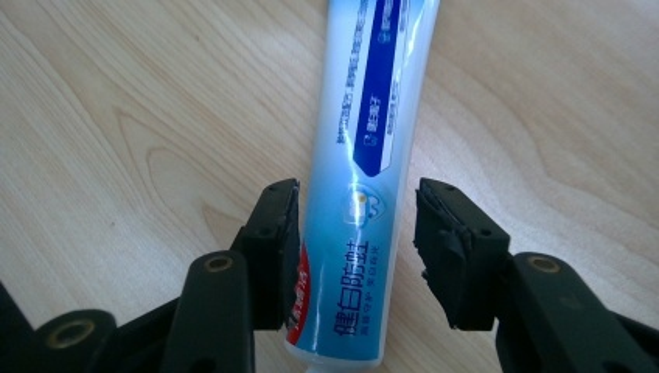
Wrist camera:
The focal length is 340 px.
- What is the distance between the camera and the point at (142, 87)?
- Around 17.8 centimeters.
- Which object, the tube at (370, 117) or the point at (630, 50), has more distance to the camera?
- the point at (630, 50)
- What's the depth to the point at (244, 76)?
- Looks like 17.3 centimeters.
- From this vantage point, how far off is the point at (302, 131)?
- Its depth is about 16.6 centimeters.
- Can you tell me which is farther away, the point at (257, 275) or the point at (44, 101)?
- That would be the point at (44, 101).
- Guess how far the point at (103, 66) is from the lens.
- Around 18.3 centimeters.
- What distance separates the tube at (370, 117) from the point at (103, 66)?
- My estimate is 15.3 centimeters.
